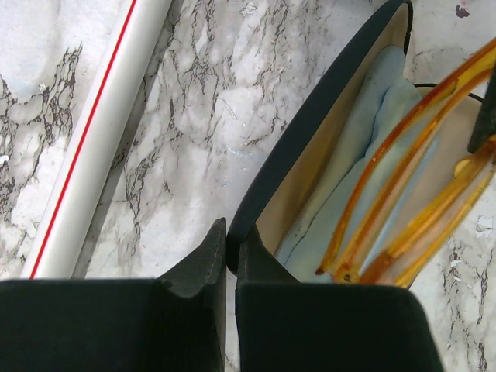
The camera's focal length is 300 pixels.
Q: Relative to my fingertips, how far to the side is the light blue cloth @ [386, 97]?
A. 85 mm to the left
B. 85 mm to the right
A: B.
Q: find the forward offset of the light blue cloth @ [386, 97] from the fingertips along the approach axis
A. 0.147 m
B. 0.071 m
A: B.
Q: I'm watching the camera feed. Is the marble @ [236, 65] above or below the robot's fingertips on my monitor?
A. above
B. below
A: A.
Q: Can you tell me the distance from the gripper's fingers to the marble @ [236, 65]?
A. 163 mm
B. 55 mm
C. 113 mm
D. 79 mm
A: C.
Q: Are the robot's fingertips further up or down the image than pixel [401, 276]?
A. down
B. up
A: B.
